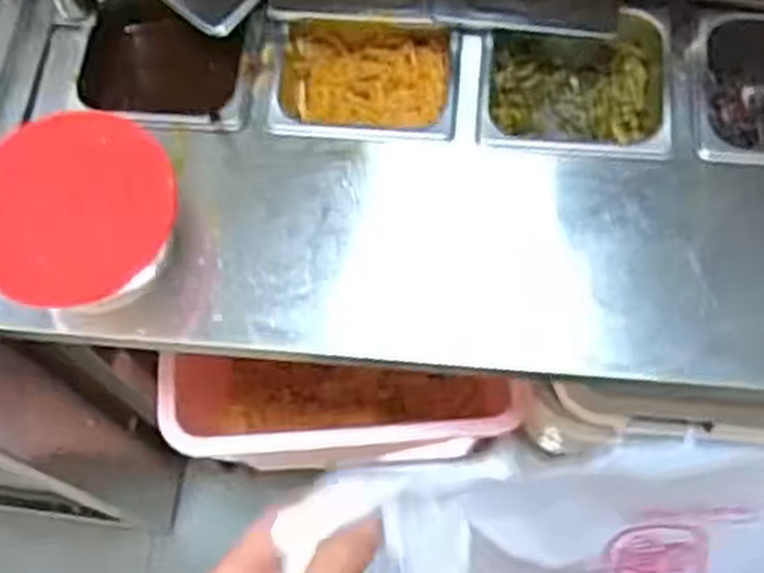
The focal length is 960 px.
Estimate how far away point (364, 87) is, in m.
0.870
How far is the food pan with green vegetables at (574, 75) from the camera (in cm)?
90.2
